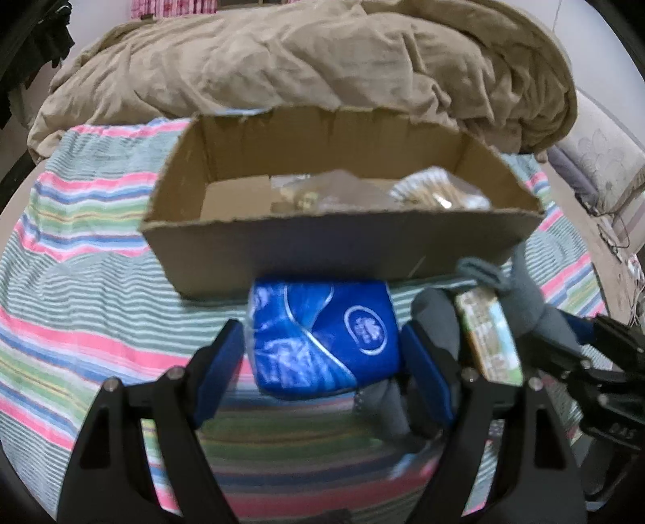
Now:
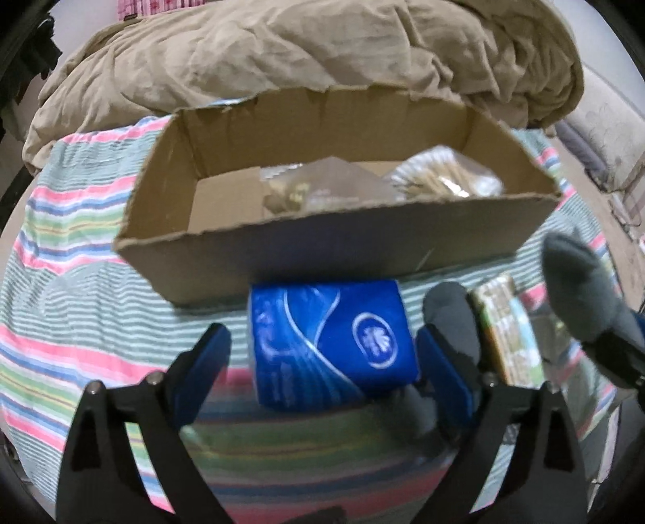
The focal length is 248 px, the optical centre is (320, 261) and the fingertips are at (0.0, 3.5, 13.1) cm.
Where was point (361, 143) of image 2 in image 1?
[364, 161]
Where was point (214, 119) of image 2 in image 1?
[230, 127]
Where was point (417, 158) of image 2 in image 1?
[413, 177]
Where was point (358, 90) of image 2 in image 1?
[363, 112]
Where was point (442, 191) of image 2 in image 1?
[435, 205]
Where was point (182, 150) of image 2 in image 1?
[198, 153]
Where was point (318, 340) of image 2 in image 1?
[313, 327]
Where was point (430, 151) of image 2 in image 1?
[425, 171]
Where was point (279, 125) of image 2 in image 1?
[290, 139]
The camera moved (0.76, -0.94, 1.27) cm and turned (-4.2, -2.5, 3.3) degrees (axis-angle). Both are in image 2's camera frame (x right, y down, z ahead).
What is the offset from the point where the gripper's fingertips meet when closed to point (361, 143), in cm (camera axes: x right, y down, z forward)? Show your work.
Match in image 1: (364, 161)
Lens distortion: small
Corrected for the turn = (364, 161) rotated by (4.2, 2.5, -3.3) degrees = (370, 135)
Shift in x = 370 - 361 = 9 px, too small to triangulate
Estimated depth ≈ 18.3 cm
Right of the camera ≈ 3.3 cm
Down from the camera ≈ -9.5 cm
From the fingertips = (right, down, depth) - fingertips = (3.3, -9.5, 18.3) - (0.0, 3.5, 13.1) = (3.3, -13.0, 5.2) cm
Would closing now pinch that exact spot? no
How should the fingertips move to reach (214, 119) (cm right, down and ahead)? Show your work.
Match in image 1: (230, 127)
Lens distortion: too large to triangulate
Estimated depth ≈ 14.3 cm
Right of the camera ≈ -7.5 cm
Down from the camera ≈ -10.0 cm
From the fingertips = (right, down, depth) - fingertips = (-7.5, -10.0, 14.3) - (0.0, 3.5, 13.1) = (-7.5, -13.5, 1.2) cm
Would closing now pinch that exact spot? no
